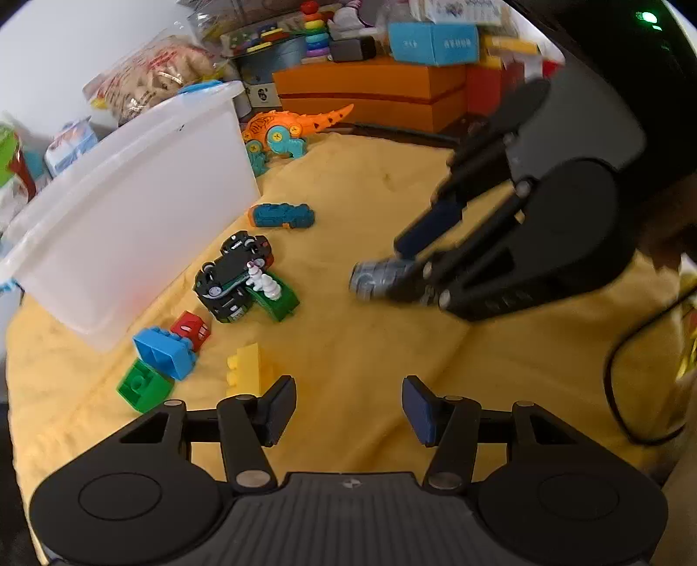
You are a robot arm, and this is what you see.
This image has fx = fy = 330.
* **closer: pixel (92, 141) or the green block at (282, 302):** green block at (282, 302)
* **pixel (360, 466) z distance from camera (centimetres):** 14.8
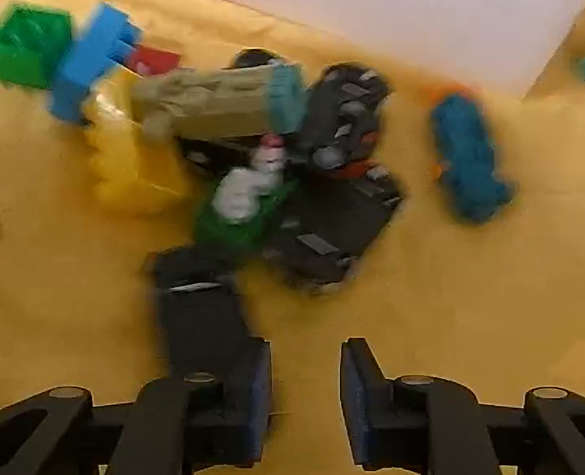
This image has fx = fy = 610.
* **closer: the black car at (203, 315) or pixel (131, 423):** pixel (131, 423)
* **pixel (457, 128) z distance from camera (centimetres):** 23.3
